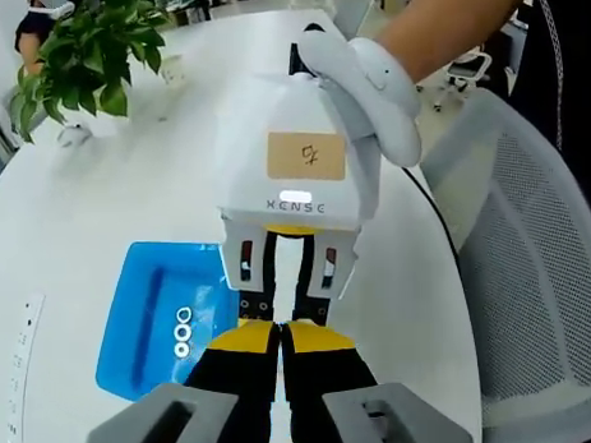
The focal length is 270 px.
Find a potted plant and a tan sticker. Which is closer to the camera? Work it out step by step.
Potted plant: at (112, 26), depth ≈ 35.6 cm
Tan sticker: at (296, 155), depth ≈ 8.7 cm
Compare the depths: 8.7 < 35.6
Answer: tan sticker
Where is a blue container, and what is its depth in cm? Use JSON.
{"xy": [175, 301], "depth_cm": 27.0}
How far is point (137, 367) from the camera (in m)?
0.22
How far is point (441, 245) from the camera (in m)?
0.29
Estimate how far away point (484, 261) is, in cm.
26.7
